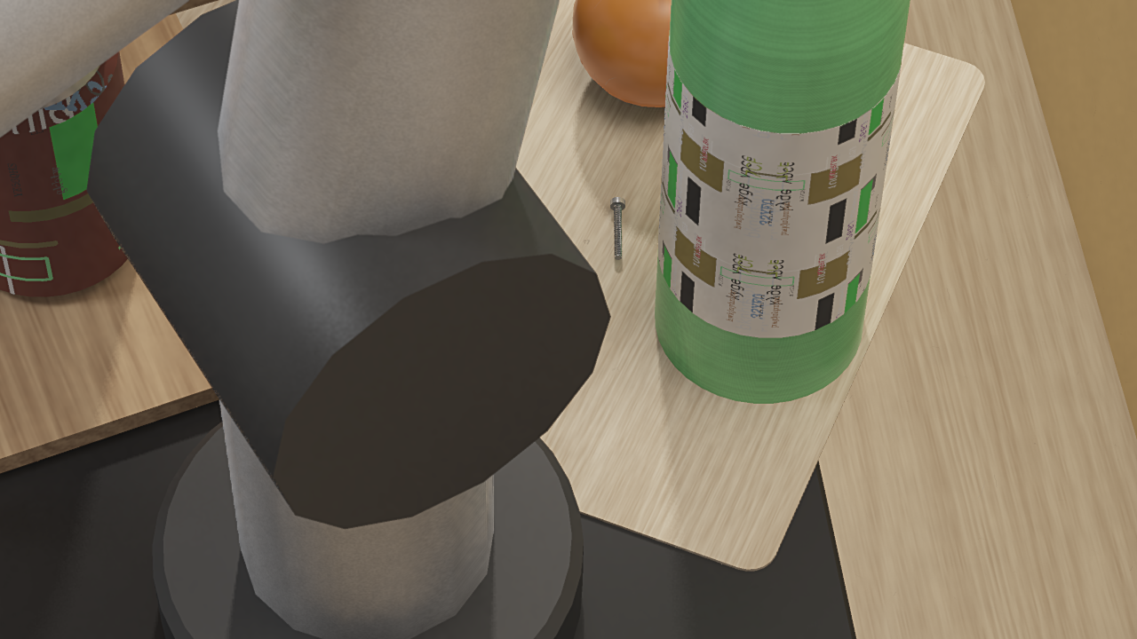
[request] Between the spot at pixel column 6, row 32 and the spot at pixel column 754, row 62, how much farther out is the latter? Measure in mm.
[reply] 268 mm
[request] If I drew a straight line from the bolt seen at column 617, row 209 to the spot at pixel column 6, row 32, how long would it be? Measure in mm.
[reply] 482 mm
[request] Under 840 mm from the camera, the bolt seen at column 617, row 209?
[reply] No
[request] Is the spot at pixel column 522, row 616 in excess of 2400 mm from the lens?
[reply] No
[request] I want to know how far the spot at pixel column 1101, row 235 is from the camera. Measure in mm.
[reply] 2035 mm
